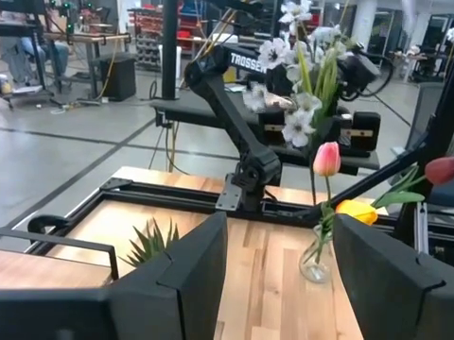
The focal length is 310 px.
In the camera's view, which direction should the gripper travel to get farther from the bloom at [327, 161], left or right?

left

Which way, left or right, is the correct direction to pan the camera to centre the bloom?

right

